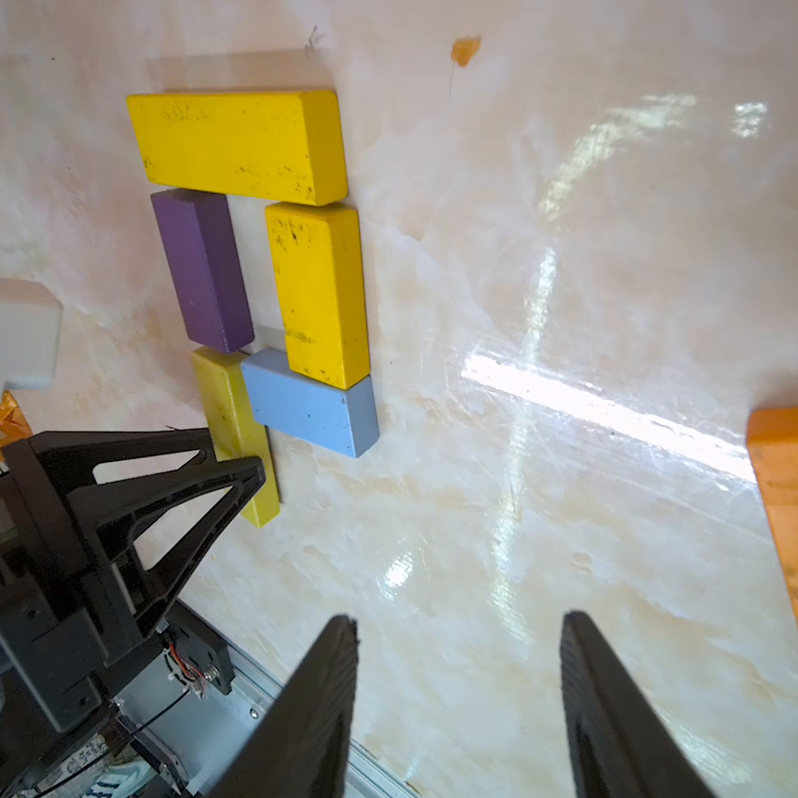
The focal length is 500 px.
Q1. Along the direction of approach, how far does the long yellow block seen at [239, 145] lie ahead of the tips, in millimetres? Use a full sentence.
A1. The axial distance from the jaws to the long yellow block seen at [239, 145] is 111 millimetres.

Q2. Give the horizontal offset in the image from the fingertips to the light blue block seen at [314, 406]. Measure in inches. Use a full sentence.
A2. Laterally, the light blue block seen at [314, 406] lies away from the gripper tips by 2.1 inches left.

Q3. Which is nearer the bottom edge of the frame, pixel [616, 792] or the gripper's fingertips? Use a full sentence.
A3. Pixel [616, 792] is closer to the bottom edge than the gripper's fingertips.

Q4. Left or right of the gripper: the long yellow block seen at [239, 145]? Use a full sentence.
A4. To bring the tool in line with the long yellow block seen at [239, 145], nudge it left.

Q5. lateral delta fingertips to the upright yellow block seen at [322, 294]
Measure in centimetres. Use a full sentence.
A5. The horizontal offset in the image from the tool tip to the upright yellow block seen at [322, 294] is 4.4 centimetres left.

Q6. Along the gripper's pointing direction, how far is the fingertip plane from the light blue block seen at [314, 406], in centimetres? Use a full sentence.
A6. The along-axis distance from the fingertips to the light blue block seen at [314, 406] works out to 10.5 centimetres.

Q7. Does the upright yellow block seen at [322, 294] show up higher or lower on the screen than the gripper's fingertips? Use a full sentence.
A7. The upright yellow block seen at [322, 294] is higher in the image.

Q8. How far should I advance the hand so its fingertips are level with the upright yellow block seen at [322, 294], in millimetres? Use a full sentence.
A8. For the fingertips to be even with the upright yellow block seen at [322, 294], the arm must advance 99 millimetres.

